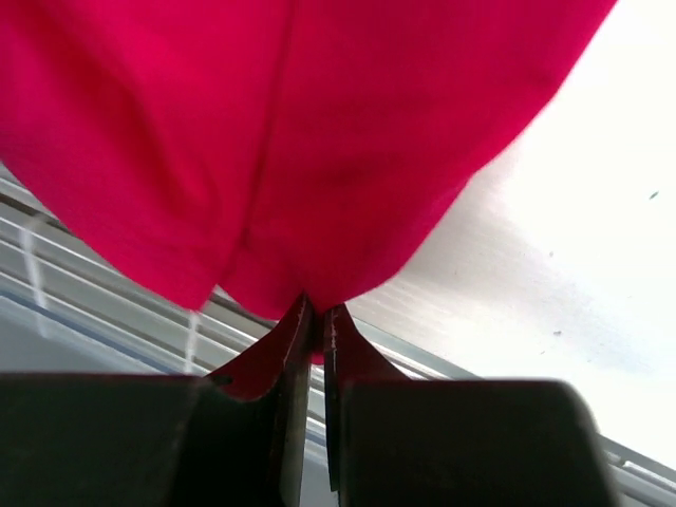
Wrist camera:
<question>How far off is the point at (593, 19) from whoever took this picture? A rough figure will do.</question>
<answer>The point at (593, 19) appears at a camera distance of 10 centimeters.</answer>
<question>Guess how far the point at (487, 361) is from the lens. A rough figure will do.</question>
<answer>The point at (487, 361) has a depth from the camera of 18 centimeters.</answer>
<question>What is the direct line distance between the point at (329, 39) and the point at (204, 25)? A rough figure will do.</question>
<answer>The straight-line distance between the point at (329, 39) and the point at (204, 25) is 4 centimeters.</answer>
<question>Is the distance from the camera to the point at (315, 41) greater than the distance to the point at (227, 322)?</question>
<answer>no</answer>
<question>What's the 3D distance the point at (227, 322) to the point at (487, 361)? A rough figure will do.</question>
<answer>The point at (227, 322) and the point at (487, 361) are 13 centimeters apart.</answer>
